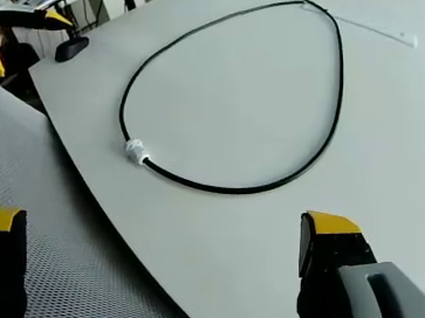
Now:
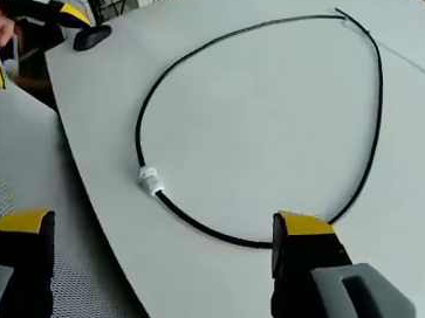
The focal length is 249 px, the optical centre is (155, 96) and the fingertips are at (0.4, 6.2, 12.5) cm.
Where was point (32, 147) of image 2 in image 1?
[26, 143]
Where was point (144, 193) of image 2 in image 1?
[132, 163]
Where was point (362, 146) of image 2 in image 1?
[326, 106]
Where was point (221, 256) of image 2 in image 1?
[208, 206]
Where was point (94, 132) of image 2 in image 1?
[82, 123]
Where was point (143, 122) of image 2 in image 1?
[126, 104]
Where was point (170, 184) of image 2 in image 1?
[155, 152]
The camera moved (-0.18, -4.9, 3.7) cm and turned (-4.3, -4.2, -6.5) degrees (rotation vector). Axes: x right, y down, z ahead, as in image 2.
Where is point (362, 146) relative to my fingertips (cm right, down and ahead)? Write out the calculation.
Match in image 1: (326, 106)
Lens distortion: too large to triangulate
Depth by eye ≈ 21.9 cm
Right of the camera ≈ 25.0 cm
Down from the camera ≈ 6.1 cm
Offset = (right, down, depth) - fingertips = (25.0, 6.1, 21.9) - (0.4, 6.2, 12.5) = (24.6, -0.1, 9.4) cm
Between the fingers? no
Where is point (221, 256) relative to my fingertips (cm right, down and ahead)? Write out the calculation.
Match in image 1: (208, 206)
Lens distortion: too large to triangulate
Depth by eye ≈ 18.5 cm
Right of the camera ≈ 6.0 cm
Down from the camera ≈ 14.5 cm
Offset = (right, down, depth) - fingertips = (6.0, 14.5, 18.5) - (0.4, 6.2, 12.5) = (5.6, 8.3, 6.0) cm
Between the fingers? no
